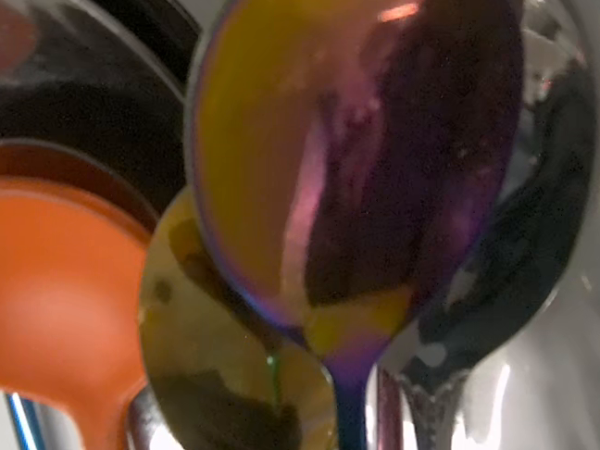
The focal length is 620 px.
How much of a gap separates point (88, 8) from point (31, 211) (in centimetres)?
2.8

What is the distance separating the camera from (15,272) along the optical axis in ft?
0.32

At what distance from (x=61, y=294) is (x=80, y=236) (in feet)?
0.04

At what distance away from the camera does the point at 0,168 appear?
0.09 meters

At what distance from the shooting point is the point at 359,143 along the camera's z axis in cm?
7.8

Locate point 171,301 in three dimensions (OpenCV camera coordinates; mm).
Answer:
(-17, 9, 89)

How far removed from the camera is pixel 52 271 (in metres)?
0.10

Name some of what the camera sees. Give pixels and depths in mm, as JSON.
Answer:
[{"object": "iridescent spoon", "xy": [355, 125], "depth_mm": 77}]

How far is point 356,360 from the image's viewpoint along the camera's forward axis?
0.280ft

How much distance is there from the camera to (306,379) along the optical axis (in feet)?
0.30

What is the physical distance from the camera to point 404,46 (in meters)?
0.07

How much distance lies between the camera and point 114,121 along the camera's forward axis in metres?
0.09

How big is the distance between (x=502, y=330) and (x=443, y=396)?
0.02m

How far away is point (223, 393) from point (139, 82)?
0.142 ft

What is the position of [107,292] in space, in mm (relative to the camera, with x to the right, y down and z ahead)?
(-29, 9, 98)
